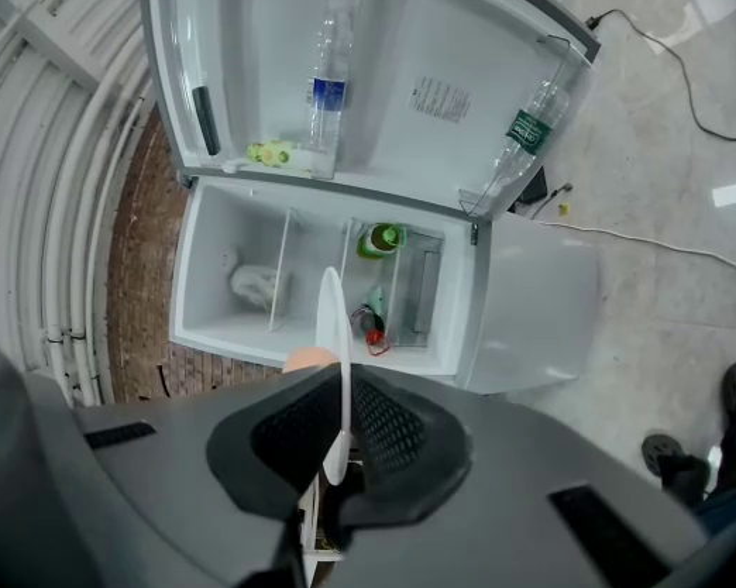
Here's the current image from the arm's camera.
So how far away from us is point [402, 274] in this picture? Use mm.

I'd say 682 mm.

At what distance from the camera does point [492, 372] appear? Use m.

0.549 m from the camera.

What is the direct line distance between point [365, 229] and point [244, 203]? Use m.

0.441 m

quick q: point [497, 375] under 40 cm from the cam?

no

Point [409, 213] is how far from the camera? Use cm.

I'd estimate 55.7 cm.

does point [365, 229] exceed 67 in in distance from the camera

no

